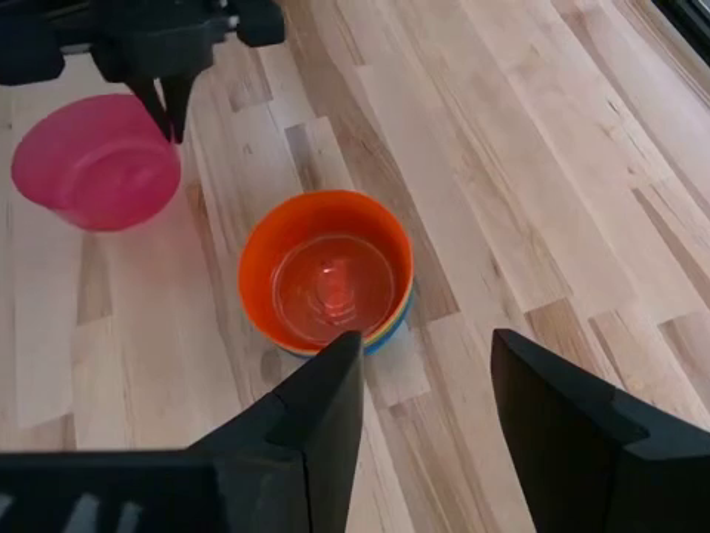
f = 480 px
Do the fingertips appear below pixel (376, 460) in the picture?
No.

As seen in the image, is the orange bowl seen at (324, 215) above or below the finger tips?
Above.

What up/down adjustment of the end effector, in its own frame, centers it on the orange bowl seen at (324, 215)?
Down by 0.030 m.

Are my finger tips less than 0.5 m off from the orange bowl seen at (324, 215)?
Yes.

